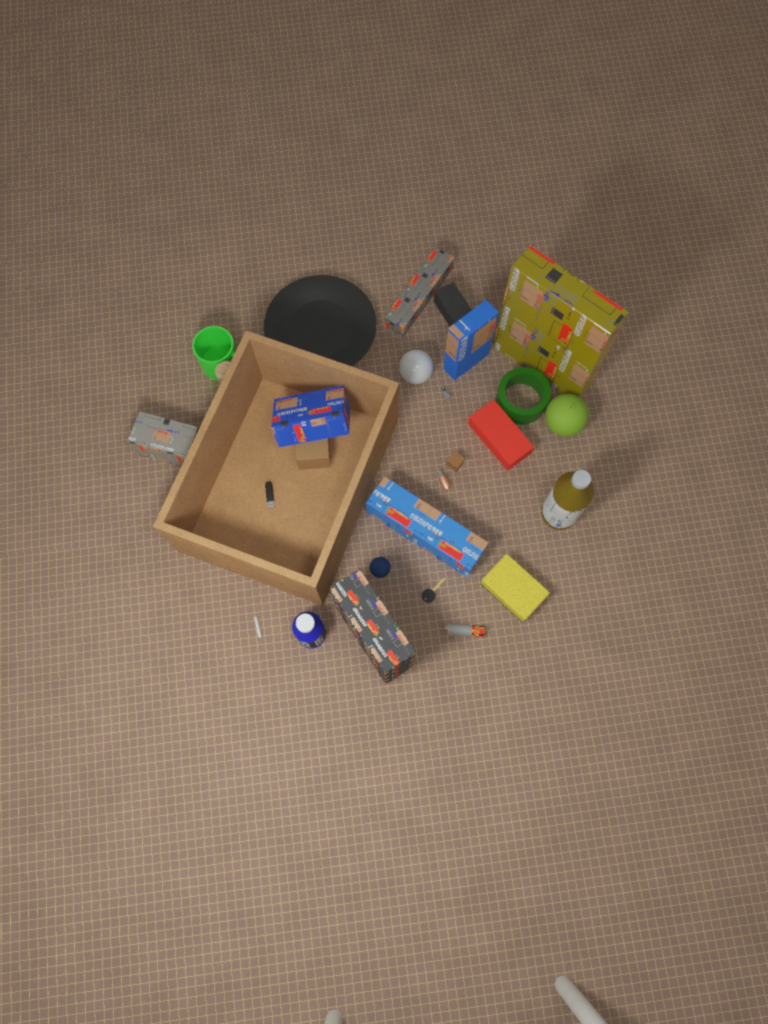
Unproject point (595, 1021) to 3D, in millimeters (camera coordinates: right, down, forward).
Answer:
(287, 692, 1156)

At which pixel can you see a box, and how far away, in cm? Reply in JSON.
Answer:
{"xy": [556, 323], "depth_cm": 150.9}

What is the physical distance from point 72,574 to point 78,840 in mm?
474

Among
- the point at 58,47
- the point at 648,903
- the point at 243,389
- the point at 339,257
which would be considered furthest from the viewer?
the point at 58,47

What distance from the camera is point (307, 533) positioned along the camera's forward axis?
5.327ft

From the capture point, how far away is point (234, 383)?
5.128 feet

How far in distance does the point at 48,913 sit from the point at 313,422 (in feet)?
3.13

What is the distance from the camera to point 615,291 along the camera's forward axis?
1772 millimetres

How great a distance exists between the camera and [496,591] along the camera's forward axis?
155.5 centimetres

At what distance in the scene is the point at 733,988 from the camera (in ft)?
4.59

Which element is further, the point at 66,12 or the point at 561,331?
the point at 66,12

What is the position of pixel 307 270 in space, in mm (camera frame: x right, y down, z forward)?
(-161, -509, 1792)

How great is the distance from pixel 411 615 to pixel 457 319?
0.60m

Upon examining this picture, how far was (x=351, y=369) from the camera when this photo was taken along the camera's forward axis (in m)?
1.54

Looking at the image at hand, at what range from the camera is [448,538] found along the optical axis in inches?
61.12

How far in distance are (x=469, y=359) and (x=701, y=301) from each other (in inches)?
20.37

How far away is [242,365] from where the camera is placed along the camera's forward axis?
5.155 ft

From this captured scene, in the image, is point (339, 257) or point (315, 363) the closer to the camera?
point (315, 363)

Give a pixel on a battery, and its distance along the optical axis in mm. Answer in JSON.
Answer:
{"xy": [464, 630], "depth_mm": 1550}
